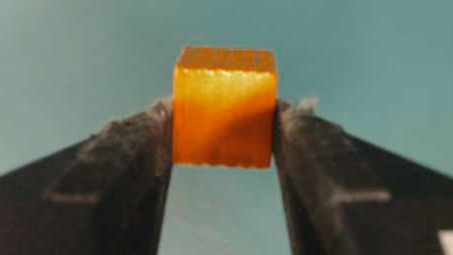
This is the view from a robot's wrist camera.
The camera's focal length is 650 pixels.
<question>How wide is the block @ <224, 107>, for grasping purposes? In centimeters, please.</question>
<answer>Approximately 2.3 cm</answer>
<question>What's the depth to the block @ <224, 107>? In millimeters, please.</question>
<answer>Approximately 144 mm</answer>
